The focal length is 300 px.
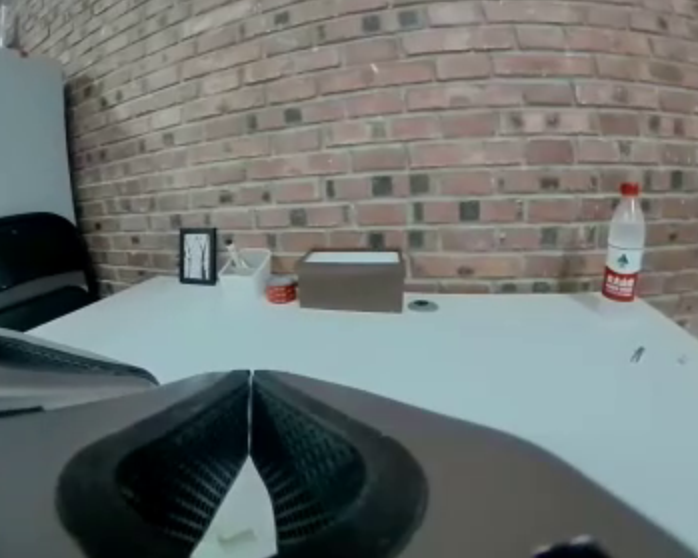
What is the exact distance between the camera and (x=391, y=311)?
0.580 metres

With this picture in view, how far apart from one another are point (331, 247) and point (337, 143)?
0.758 ft

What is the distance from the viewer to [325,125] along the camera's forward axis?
1.960 feet

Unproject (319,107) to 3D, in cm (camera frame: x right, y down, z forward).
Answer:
(-4.9, -36.7, 58.5)

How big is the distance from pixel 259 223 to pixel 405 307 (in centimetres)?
38.0

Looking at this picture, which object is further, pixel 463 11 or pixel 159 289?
pixel 159 289

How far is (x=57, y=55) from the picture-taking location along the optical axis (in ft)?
1.845

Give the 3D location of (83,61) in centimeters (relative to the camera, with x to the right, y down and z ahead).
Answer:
(-84.1, -71.7, 57.0)

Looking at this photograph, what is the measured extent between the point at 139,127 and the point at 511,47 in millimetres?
947

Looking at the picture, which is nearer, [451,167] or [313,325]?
[313,325]

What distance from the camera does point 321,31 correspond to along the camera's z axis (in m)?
0.526

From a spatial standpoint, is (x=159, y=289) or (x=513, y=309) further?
(x=159, y=289)

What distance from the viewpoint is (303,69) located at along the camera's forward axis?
0.559 metres

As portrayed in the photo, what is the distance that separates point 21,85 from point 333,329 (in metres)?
1.063

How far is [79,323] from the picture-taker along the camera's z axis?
0.472 metres

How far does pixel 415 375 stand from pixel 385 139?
17.69 inches

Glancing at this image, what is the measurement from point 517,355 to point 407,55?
573 mm

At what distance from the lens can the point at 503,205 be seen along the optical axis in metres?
0.611

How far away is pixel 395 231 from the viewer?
65.7 centimetres

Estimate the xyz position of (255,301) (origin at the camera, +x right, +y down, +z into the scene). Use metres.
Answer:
(-0.199, 0.051, 0.631)

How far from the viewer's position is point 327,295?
0.586 meters
